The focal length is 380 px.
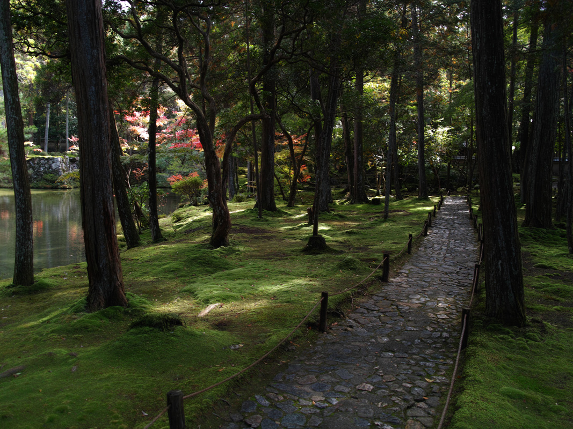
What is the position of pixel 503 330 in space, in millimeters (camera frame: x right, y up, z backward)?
(3167, -1693, -5702)

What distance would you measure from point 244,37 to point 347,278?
1314cm

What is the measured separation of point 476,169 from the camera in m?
37.8

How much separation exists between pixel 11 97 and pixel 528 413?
10.1m

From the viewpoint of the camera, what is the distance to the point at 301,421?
3739 millimetres

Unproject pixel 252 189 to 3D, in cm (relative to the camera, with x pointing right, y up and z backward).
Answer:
(-290, 213, -3191)

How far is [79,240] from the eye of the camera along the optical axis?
57.6ft

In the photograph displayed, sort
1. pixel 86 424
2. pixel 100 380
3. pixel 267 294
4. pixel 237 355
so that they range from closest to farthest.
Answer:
pixel 86 424
pixel 100 380
pixel 237 355
pixel 267 294

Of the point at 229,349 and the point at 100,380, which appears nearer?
the point at 100,380

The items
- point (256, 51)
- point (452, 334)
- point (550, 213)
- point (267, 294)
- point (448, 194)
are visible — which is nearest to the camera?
point (452, 334)

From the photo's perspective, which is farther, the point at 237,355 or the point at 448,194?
the point at 448,194

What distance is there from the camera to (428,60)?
62.8 ft

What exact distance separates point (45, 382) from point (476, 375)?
15.3 ft

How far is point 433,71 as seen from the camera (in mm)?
20295

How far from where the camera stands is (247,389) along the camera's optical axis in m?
4.27

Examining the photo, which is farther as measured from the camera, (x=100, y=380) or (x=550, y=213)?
(x=550, y=213)

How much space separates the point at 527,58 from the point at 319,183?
799 cm

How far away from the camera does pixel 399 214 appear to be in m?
19.7

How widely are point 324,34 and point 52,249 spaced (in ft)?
44.6

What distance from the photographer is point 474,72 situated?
6094 mm

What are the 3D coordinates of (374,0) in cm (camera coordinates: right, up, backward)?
(372, 908, -1637)

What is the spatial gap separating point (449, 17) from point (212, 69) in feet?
40.9

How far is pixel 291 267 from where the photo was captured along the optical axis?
959 cm
